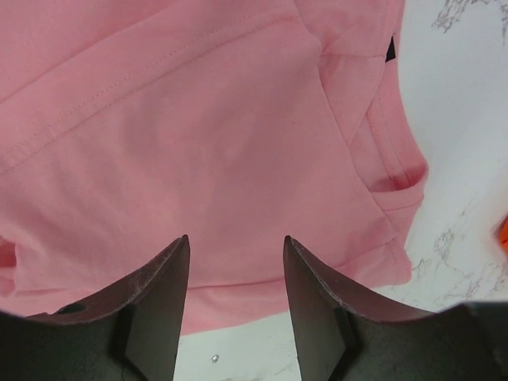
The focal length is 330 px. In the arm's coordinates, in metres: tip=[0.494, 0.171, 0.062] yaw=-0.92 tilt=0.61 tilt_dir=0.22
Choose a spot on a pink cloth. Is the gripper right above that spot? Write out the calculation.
Pink cloth: at (238, 125)
Spot straight below the gripper: (214, 212)
Gap right in the image ≈ 0.015 m
Gap up in the image ≈ 0.050 m
Image right, in the arm's axes = (cos(yaw), sin(yaw)) = (cos(-0.92), sin(-0.92)) = (0.606, -0.796)
Image up, in the arm's axes = (-sin(yaw), cos(yaw)) = (0.796, 0.606)
Move = gap right * image right + gap up * image up = 0.015 * (0.606, -0.796) + 0.050 * (0.796, 0.606) = (0.049, 0.018) m
Goal = tip + move = (0.494, 0.171) + (0.049, 0.018) = (0.543, 0.189) m
Distance to move = sqrt(0.049^2 + 0.018^2) = 0.052 m
Lined up (within 0.02 m)? 0.052 >= 0.02, so no
